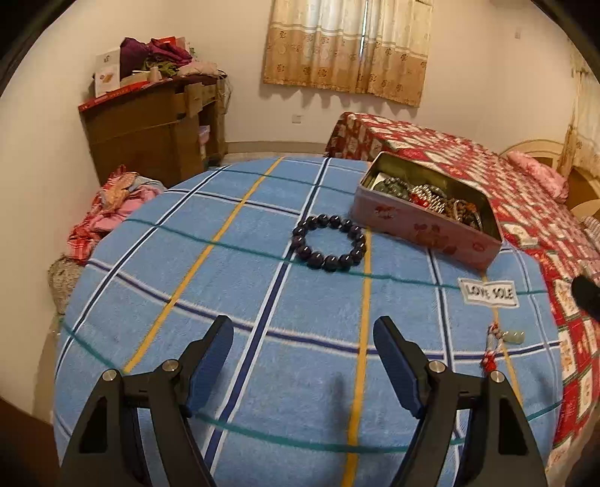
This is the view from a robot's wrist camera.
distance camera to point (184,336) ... 149 millimeters
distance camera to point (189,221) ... 243 millimeters
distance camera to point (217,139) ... 1587 millimeters
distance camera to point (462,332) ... 169 millimeters
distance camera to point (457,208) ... 276 millimeters
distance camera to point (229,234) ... 237 millimeters
